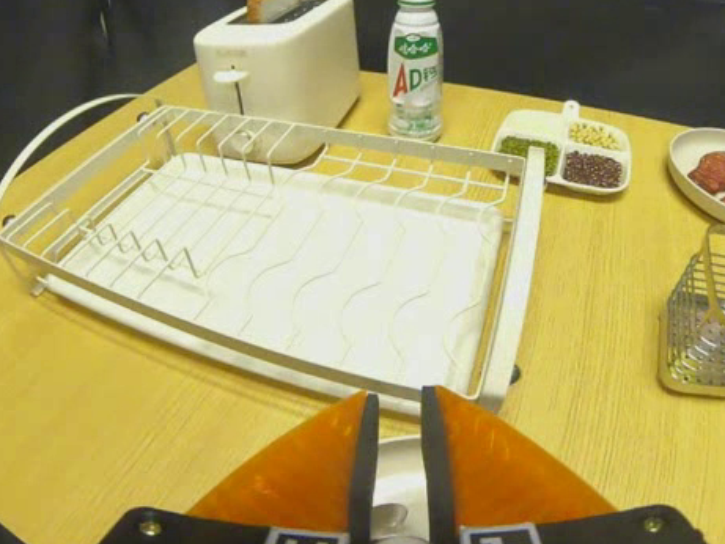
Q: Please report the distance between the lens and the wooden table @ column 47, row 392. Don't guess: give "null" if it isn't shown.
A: 32.7 cm
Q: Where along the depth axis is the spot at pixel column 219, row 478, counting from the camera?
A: 28.5 cm
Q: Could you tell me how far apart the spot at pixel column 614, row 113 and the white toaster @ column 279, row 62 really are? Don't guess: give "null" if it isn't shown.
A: 46.0 cm
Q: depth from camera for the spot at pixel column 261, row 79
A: 44.1 cm
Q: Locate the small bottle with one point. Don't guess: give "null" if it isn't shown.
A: column 415, row 62
